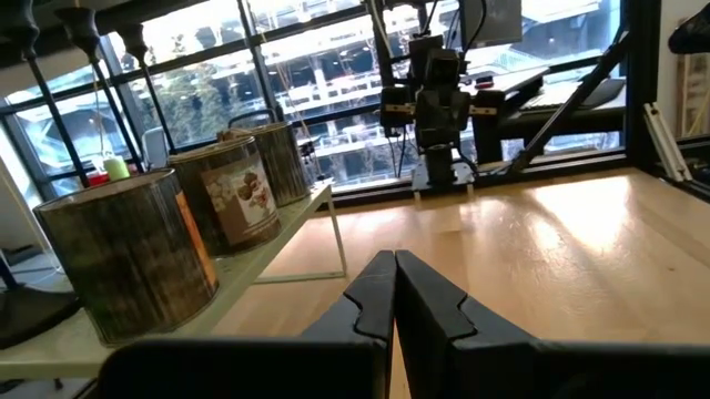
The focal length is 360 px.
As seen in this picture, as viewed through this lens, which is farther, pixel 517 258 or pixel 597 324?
pixel 517 258

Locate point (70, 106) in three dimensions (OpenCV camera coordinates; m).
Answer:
(-2.760, -0.923, 3.403)

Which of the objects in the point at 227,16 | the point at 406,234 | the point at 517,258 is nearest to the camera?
the point at 517,258

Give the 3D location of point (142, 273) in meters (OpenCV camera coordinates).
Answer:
(-0.122, 0.040, 0.201)

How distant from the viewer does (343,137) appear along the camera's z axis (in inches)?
131.73

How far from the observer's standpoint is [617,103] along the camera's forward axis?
88.8 cm

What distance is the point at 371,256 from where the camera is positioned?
0.556m

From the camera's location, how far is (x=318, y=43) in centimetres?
309.2

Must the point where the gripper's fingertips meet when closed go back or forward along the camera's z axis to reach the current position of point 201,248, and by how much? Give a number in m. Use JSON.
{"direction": "forward", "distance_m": 0.127}

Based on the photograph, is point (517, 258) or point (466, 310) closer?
point (466, 310)

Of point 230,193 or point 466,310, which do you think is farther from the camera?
point 230,193

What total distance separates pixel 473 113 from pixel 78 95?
4.072 meters

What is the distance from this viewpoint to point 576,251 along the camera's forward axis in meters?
0.446

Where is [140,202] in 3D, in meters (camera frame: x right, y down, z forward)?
(-0.121, 0.000, 0.198)

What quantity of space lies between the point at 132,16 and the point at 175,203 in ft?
12.259

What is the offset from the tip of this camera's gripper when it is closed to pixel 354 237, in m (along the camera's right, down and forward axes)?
(-0.017, 0.043, 0.533)

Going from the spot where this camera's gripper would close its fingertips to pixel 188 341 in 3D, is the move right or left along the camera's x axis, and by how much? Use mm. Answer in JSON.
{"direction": "left", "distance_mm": 27}

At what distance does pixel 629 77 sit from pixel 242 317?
757 mm

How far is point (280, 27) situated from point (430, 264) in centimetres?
313.9

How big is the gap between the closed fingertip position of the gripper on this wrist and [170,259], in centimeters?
15.9

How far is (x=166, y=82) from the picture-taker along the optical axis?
3.335 m

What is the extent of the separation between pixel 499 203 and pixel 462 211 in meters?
0.069

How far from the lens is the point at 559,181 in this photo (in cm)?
68.6

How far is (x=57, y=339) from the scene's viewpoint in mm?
234

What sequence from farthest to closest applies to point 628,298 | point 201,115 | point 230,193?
point 201,115
point 628,298
point 230,193

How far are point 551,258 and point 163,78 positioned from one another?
3754 millimetres

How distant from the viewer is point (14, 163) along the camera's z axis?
3539 millimetres
